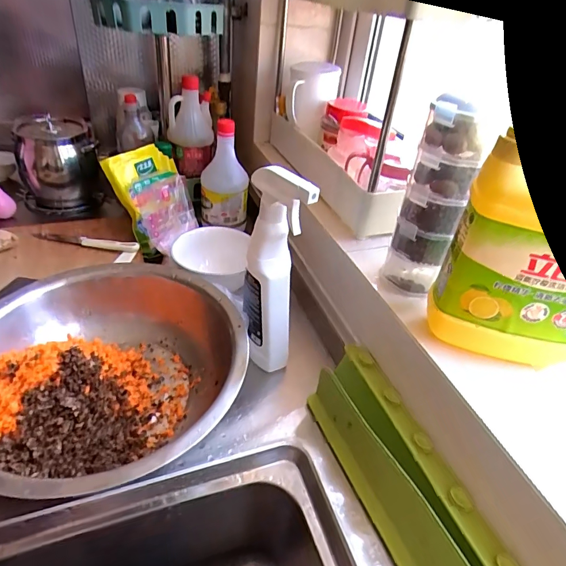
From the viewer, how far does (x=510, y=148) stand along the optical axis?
31.5 centimetres

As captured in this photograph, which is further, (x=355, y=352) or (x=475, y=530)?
(x=355, y=352)

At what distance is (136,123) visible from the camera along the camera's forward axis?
73.3 centimetres

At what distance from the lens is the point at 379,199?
0.547 m

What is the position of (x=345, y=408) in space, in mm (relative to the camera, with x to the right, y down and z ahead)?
(73, 145, 470)

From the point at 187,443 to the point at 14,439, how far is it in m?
0.180

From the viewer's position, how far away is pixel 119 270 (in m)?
0.536

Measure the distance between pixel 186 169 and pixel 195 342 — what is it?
1.285 feet

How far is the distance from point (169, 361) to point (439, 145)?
403mm

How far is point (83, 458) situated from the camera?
0.396 metres

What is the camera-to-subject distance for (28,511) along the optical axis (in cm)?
39.2

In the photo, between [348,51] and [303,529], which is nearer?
[303,529]

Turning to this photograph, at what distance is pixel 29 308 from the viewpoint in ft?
1.580

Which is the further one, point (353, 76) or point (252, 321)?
point (353, 76)

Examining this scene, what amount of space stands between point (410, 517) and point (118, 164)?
0.654 m

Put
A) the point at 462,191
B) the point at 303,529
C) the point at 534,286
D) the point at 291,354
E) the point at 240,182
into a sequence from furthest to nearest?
the point at 291,354, the point at 240,182, the point at 303,529, the point at 462,191, the point at 534,286

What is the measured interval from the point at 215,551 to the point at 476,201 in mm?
514

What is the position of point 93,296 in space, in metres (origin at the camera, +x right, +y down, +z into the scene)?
(-0.247, 0.018, 0.528)

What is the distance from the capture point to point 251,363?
549mm

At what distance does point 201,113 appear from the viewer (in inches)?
31.00

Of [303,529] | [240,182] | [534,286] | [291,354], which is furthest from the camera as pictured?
[291,354]

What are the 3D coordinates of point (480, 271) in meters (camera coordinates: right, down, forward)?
(0.174, -0.010, 0.359)

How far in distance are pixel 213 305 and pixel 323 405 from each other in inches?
7.35
